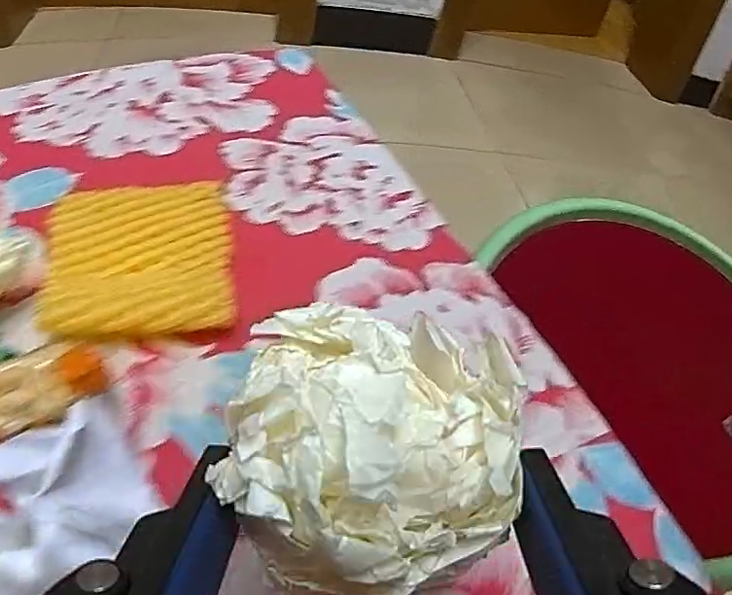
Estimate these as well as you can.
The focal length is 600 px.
<question>Work out how far the point at (363, 165) is from the crumpled cream paper ball at (376, 442).</question>
<answer>About 24.1 cm.</answer>
<question>Work out how far the point at (656, 503) is from the point at (401, 419).</question>
<answer>About 16.4 cm.</answer>
<question>Work out how far the point at (292, 8) is from the point at (511, 591).</question>
<answer>About 163.9 cm.</answer>
<question>Work out how far the point at (626, 154) is from the point at (616, 52).</question>
<answer>About 86.3 cm.</answer>
<question>In this picture, how far from the camera is the crumpled cream paper ball at (376, 442)?</question>
<answer>About 9.2 cm.</answer>
<question>Can you tell if the point at (656, 503) is closer to the camera than the point at (292, 8)?</question>
<answer>Yes.</answer>
